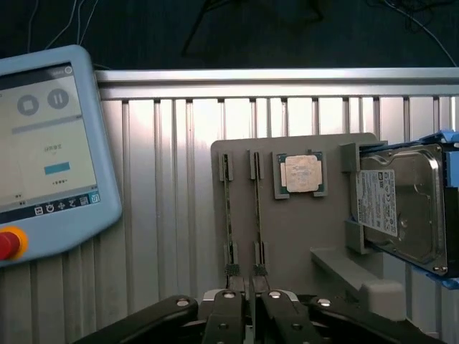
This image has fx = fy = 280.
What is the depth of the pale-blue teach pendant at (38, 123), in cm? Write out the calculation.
Actual size ≈ 22.7 cm
Edge pixels: (25, 54), (63, 251)
Size in pixels = √((63 − 25)² + (251 − 54)²) = 201 px
Distance from the camera = focal length × actual size ÷ size in pixels = 280 × 22.7 ÷ 201 = 31.6 cm
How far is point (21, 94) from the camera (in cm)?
31.9
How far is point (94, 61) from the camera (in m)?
1.16
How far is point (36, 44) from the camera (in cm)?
117.8
